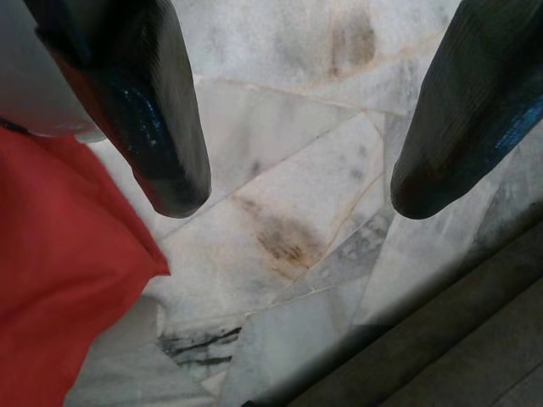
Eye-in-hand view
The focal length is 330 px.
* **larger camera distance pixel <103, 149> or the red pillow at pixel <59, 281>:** Pixel <103, 149>
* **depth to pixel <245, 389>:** 32 in
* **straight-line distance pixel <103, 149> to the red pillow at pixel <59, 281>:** 9 in
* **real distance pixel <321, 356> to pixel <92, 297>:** 24 in
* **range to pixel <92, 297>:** 18 in
